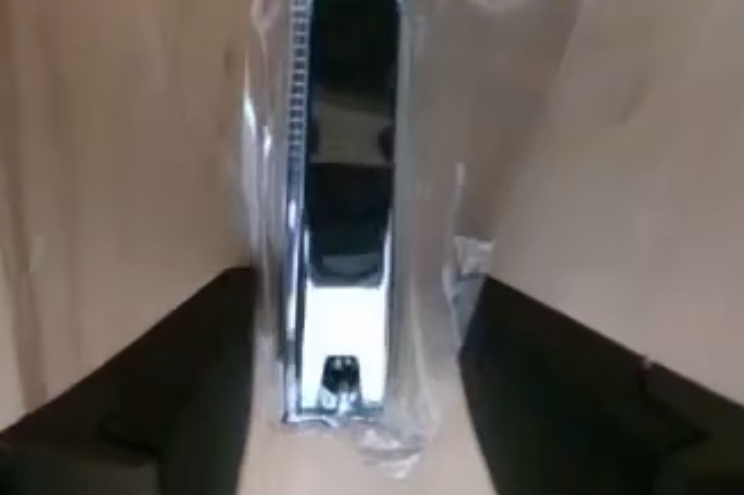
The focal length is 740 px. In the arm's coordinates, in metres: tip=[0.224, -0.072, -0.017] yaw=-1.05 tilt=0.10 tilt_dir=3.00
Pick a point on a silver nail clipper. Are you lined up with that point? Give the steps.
Silver nail clipper: at (339, 173)
Going straight down, the gripper lands at: (360, 309)
Gap right in the image: about -0.003 m
Gap up in the image: about 0.026 m
Image right, in the arm's axes = (cos(yaw), sin(yaw)) = (cos(-1.05), sin(-1.05)) = (0.498, -0.867)
Image up, in the arm's axes = (-sin(yaw), cos(yaw)) = (0.867, 0.498)
Move = gap right * image right + gap up * image up = -0.003 * (0.498, -0.867) + 0.026 * (0.867, 0.498) = (0.021, 0.016) m
New position = tip + move = (0.224, -0.072) + (0.021, 0.016) = (0.245, -0.056) m
Length of the move = sqrt(0.021^2 + 0.016^2) = 0.026 m
Lined up (within 0.02 m)? 0.026 >= 0.02, so no
